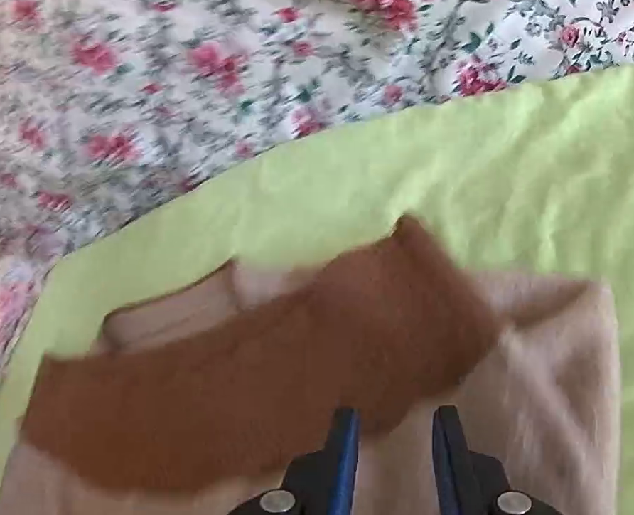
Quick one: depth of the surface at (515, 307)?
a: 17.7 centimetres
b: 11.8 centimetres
a
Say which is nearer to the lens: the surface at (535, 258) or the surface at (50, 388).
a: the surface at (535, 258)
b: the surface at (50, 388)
a
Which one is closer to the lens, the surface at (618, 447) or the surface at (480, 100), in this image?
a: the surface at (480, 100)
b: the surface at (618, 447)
b
